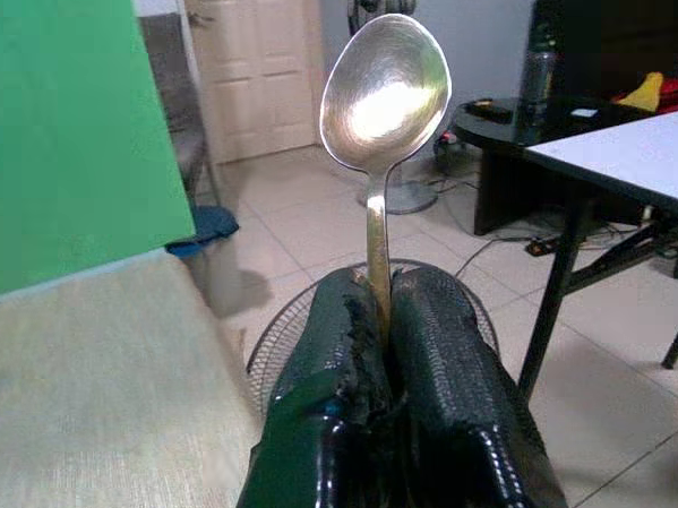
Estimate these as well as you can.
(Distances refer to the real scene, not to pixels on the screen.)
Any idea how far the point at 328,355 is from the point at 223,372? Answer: 9.7in
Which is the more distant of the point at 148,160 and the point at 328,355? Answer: the point at 148,160
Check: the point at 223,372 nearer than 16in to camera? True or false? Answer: true
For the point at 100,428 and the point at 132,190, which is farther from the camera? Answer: the point at 132,190
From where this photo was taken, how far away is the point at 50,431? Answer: 10.3in
